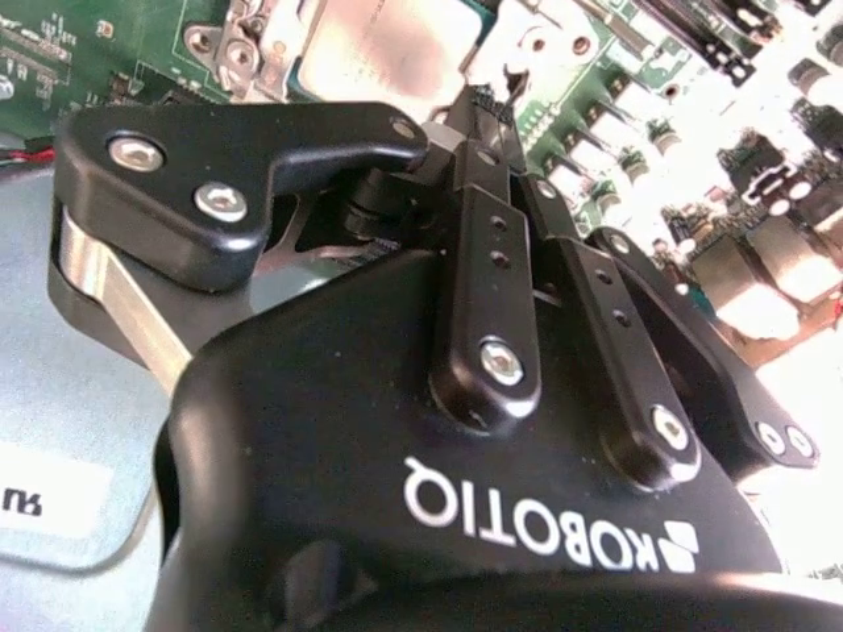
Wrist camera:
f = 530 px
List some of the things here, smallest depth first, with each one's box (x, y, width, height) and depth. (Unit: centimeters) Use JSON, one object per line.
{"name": "green circuit board", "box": [0, 0, 228, 137], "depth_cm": 15.5}
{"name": "green circuit board", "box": [518, 0, 188, 171], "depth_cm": 15.9}

